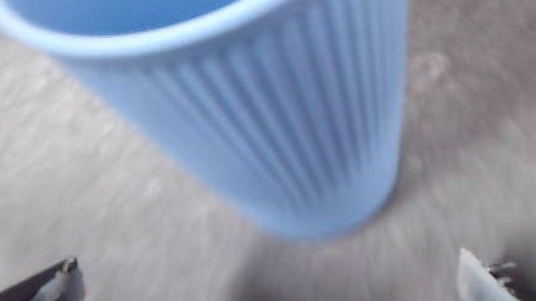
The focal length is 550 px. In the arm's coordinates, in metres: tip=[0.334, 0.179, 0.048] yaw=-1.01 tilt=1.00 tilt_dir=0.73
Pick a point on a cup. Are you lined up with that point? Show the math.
Cup: at (230, 10)
Where the gripper would land if lowered straight down: (276, 273)
Error right in the image ≈ 0.011 m, ignoring height (the point only appears left of the landing spot because of the viewpoint)
Error up in the image ≈ 0.007 m
Image right, in the arm's axes = (cos(yaw), sin(yaw)) = (cos(-1.01), sin(-1.01)) = (0.532, -0.847)
Image up, in the arm's axes = (-sin(yaw), cos(yaw)) = (0.847, 0.532)
Move = error right × image right + error up × image up = 0.011 × (0.532, -0.847) + 0.007 × (0.847, 0.532) = (0.012, -0.006) m
Goal = tip + move = (0.334, 0.179) + (0.012, -0.006) = (0.346, 0.173) m
Length of the move = √(0.012² + (-0.006)²) = 0.013 m
Lined up (within 0.02 m)? 0.013 < 0.02, so yes
